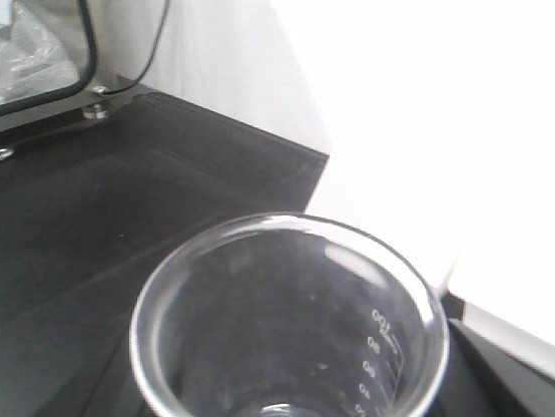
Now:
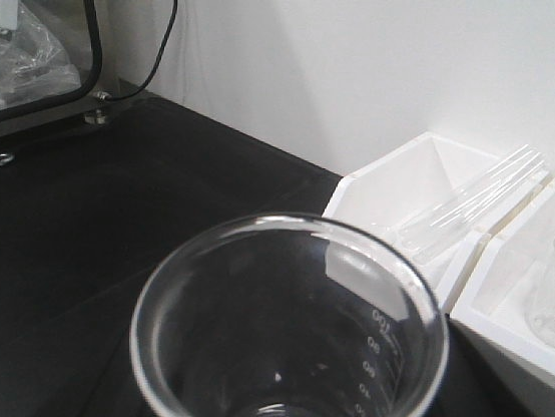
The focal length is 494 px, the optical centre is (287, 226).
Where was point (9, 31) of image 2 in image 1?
[3, 28]
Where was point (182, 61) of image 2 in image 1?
[179, 54]
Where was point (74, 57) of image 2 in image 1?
[73, 54]
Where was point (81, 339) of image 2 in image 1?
[75, 322]
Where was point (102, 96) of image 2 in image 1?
[100, 90]
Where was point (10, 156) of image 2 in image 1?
[9, 151]
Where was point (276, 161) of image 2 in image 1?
[275, 149]
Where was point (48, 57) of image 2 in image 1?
[46, 54]
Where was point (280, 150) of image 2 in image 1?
[279, 138]
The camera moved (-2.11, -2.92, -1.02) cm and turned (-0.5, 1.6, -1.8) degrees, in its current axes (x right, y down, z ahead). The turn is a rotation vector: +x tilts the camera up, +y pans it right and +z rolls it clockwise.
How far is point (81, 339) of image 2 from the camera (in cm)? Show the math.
Same point in image 1: (75, 322)
Lens distortion: small
Corrected for the turn = (75, 322) rotated by (0.5, -1.6, 1.8) degrees = (56, 312)
Shift in y = 312 - 339 = -27 px
Pixels from centre = 312 - 226 = 86 px
Depth = (focal length * move down - pixels from centre * move ahead) / shift = (494 * (-2.92) - 86 * (-1.02)) / (-27) = (-1442.48 - (-87.72)) / (-27) = -1354.76 / (-27) = 50.2 cm
